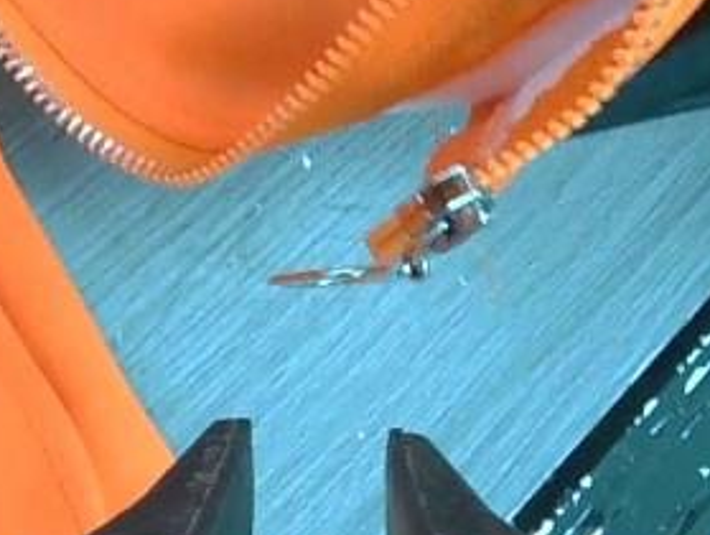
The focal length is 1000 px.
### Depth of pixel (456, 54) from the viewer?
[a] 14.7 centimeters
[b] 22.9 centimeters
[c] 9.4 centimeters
a

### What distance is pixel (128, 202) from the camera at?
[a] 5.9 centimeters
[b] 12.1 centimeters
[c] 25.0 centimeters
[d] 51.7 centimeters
c

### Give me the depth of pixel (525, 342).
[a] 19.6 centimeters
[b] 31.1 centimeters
b

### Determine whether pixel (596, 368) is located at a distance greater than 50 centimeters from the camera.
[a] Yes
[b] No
b

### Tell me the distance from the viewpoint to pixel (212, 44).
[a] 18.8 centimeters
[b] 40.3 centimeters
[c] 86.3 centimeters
a

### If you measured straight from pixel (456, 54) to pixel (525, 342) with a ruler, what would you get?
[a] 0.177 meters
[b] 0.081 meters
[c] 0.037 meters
a

